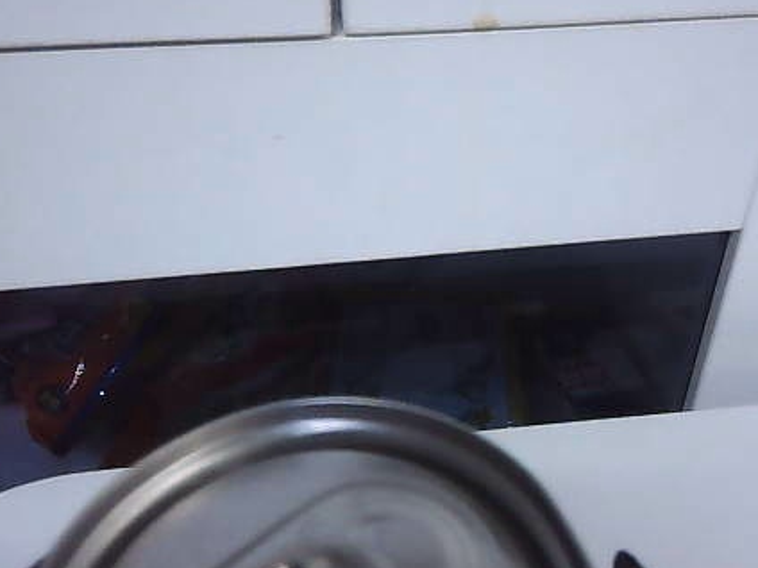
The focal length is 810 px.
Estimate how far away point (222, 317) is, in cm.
24.8
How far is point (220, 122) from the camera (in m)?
0.212
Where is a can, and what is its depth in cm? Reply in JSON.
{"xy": [347, 543], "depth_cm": 8.2}
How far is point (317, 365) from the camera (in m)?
0.265
